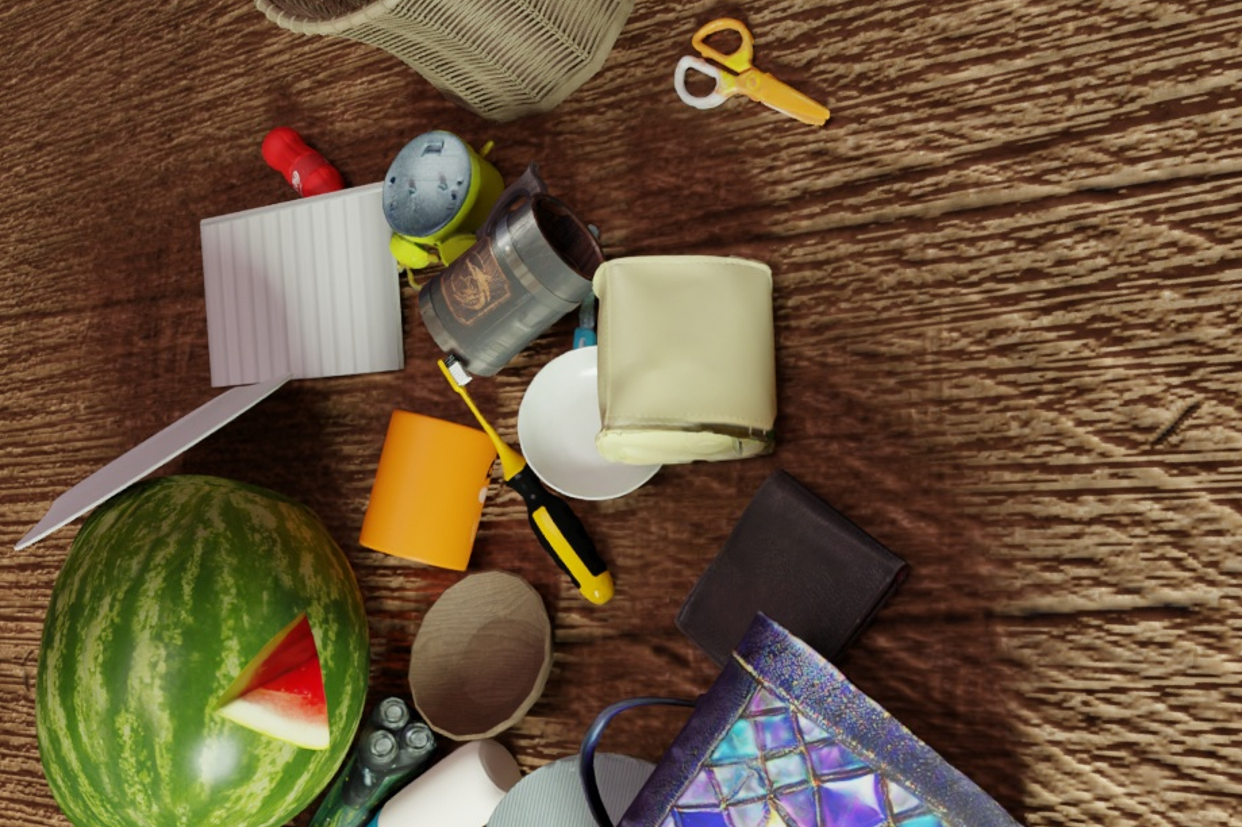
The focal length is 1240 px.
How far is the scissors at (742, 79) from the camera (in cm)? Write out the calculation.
Opposite edges: (713, 20), (817, 127)
Actual size parallel to the image plane ≈ 9.8 cm
Apparent size = √((817 - 713)² + (127 - 20)²) = 149 px
Distance from the camera = focal length · actual size / apparent size = 1240 · 9.8 / 149 = 81.6 cm
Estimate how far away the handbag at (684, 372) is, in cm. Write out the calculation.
Opposite edges: (684, 255), (684, 463)
Actual size parallel to the image plane ≈ 12.8 cm
Apparent size = 463 - 255 = 208 px
Distance from the camera = focal length · actual size / apparent size = 1240 · 12.8 / 208 = 76.3 cm
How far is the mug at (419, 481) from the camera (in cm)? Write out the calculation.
Opposite edges: (445, 420), (409, 560)
Actual size parallel to the image plane ≈ 10.3 cm
Apparent size = √((445 - 409)² + (560 - 420)²) = 145 px
Distance from the camera = focal length · actual size / apparent size = 1240 · 10.3 / 145 = 88.1 cm
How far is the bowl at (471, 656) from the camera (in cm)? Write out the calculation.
Opposite edges: (481, 571), (481, 739)
Actual size parallel to the image plane ≈ 11.3 cm
Apparent size = 739 - 571 = 168 px
Distance from the camera = focal length · actual size / apparent size = 1240 · 11.3 / 168 = 83.4 cm
